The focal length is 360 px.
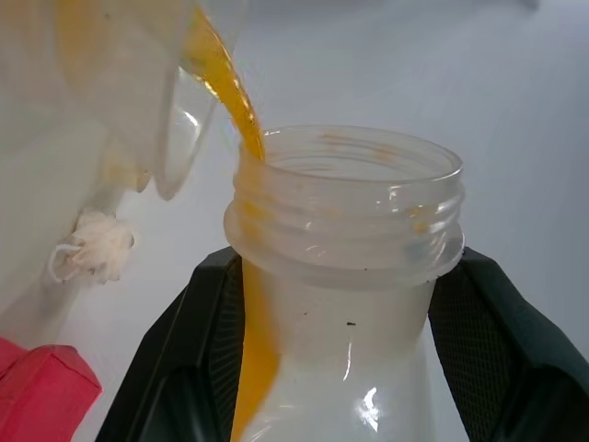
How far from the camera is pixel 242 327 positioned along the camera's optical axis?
84 millimetres

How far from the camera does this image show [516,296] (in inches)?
2.64

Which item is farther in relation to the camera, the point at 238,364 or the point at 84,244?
the point at 84,244

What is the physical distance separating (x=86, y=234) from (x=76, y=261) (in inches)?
1.79

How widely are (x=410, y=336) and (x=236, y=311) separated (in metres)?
0.044

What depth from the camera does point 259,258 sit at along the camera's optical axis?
0.250ft

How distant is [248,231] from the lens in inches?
3.12

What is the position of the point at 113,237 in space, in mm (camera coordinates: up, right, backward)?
(-26, -258, -529)

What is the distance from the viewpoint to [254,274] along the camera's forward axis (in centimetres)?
7.8

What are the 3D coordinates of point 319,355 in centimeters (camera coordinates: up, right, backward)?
(-3.2, 0.7, -8.6)

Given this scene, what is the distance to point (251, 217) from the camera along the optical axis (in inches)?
3.10

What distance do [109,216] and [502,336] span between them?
55.6 cm

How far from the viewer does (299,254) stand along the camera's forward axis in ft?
0.242

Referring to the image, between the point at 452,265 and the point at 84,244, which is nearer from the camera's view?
the point at 452,265

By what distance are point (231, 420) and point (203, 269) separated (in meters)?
0.031

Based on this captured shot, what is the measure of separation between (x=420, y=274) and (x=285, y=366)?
41mm

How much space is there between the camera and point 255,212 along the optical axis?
0.078m

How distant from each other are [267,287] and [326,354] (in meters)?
0.024

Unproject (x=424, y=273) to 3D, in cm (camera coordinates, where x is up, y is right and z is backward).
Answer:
(-1.1, 2.8, -7.5)

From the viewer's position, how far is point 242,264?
0.268 ft

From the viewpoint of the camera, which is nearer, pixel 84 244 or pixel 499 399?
pixel 499 399
